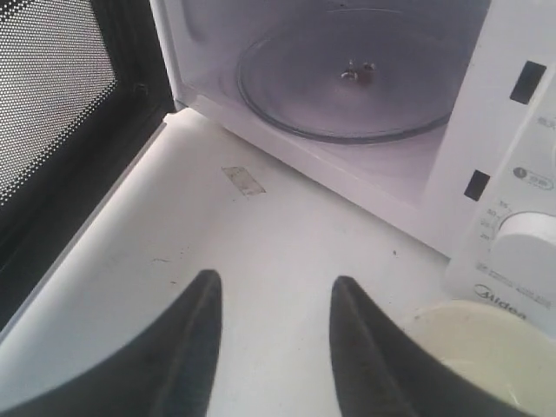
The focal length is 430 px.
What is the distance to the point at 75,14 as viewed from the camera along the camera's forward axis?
1.184ft

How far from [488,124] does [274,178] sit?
0.24 meters

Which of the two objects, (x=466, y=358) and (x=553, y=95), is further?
(x=466, y=358)

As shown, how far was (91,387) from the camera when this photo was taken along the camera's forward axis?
6.6 cm

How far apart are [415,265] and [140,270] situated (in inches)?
9.26

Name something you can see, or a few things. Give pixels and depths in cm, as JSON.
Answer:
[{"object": "bowl", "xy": [473, 348], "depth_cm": 29.0}]

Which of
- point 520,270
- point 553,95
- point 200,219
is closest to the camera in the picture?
point 553,95

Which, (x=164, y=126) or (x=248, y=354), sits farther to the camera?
(x=164, y=126)

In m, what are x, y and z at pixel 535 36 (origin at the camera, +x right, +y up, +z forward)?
(0.108, 0.064, 0.180)

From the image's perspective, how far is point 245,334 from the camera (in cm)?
33.0

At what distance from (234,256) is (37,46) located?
0.23 metres

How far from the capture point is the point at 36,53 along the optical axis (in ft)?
1.10

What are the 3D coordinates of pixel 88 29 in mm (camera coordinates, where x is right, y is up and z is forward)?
(-166, 142, 380)

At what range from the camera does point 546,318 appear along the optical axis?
0.28 m

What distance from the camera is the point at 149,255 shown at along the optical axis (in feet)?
1.24

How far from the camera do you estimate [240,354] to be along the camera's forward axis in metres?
0.32

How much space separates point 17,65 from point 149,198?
0.16 metres

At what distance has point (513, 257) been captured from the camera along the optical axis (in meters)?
0.25
